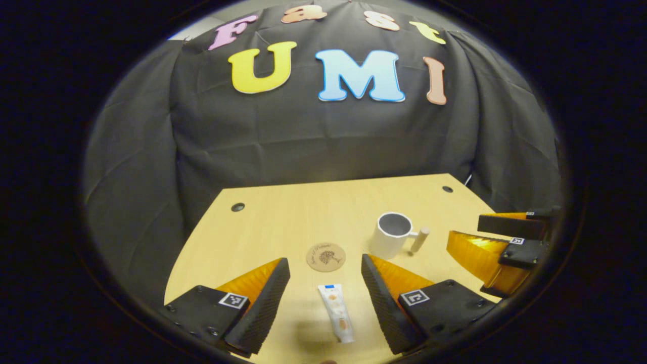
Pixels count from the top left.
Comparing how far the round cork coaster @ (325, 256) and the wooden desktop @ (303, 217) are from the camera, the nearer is the round cork coaster.
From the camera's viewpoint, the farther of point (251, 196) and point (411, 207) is point (251, 196).
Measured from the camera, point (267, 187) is 653 millimetres away.
